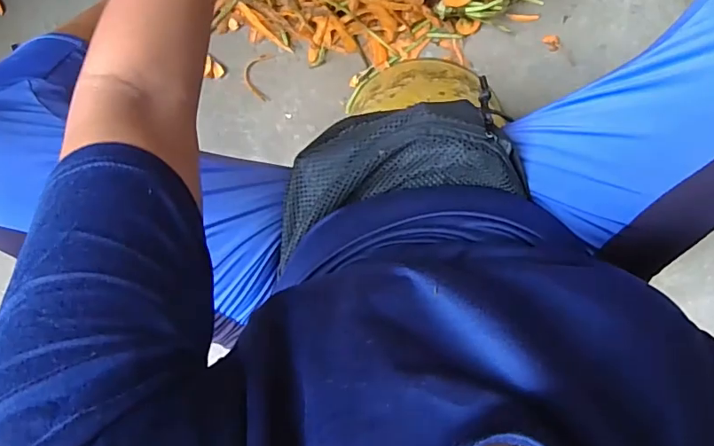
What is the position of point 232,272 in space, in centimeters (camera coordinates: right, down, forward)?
(-9.9, 4.2, 43.1)

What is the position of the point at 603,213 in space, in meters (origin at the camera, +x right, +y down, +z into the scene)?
(0.180, -0.002, 0.374)

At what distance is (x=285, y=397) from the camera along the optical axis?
0.196 m

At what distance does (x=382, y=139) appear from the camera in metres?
0.403

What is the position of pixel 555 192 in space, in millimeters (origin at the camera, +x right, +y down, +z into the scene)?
(152, -20, 401)

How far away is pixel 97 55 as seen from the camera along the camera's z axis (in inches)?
11.18

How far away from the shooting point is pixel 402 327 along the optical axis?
0.735 ft

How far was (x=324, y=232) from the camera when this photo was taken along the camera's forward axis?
403mm

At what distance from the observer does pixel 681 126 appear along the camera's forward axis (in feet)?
1.004

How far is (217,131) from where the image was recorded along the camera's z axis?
2.932 feet

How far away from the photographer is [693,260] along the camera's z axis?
101.9cm

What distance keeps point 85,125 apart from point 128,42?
2.19 inches

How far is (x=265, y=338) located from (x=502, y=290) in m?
0.110

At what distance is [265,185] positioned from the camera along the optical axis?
1.558 feet
